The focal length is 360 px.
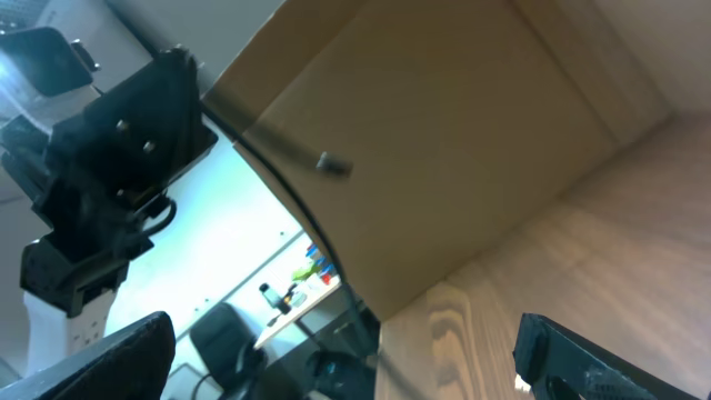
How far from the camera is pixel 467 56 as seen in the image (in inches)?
30.55

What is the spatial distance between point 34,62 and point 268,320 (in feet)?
8.180

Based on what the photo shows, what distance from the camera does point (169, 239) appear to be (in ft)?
9.400

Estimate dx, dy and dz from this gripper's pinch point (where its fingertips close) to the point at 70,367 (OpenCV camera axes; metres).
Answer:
(-0.050, -0.005, -0.031)

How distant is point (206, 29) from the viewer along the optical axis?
7.533 feet

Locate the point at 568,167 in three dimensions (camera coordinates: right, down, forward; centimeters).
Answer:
(47.1, -7.0, 77.9)

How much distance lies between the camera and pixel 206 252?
9.215 ft

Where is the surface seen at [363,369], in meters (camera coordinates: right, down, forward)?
(0.071, 1.010, 2.128)

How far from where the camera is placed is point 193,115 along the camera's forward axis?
239 millimetres

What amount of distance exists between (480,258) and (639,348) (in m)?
0.433

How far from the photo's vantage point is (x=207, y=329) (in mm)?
2694

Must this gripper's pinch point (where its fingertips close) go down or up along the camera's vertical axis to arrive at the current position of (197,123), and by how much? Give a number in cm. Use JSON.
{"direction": "up", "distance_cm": 8.7}

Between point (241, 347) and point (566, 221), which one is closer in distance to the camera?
point (566, 221)

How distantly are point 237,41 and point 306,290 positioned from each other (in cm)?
163.5

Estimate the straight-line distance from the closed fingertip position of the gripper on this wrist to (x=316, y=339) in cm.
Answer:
265.8

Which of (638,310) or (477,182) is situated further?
(477,182)

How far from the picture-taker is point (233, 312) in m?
2.721

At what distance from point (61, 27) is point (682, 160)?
2928 millimetres

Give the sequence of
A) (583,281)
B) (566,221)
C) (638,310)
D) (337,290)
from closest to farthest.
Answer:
(638,310) → (583,281) → (566,221) → (337,290)

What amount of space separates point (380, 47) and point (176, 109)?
0.678 metres

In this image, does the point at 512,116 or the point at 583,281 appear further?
the point at 512,116

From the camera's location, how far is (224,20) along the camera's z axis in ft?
7.422

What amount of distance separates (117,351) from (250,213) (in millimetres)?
2707

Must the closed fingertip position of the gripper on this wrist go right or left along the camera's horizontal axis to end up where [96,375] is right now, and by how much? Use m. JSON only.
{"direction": "left", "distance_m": 0.047}

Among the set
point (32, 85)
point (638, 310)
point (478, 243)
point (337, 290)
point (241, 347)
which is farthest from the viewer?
point (241, 347)

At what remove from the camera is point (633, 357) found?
386mm

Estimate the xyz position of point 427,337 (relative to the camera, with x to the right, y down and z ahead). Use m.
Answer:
(0.150, 0.275, 0.717)
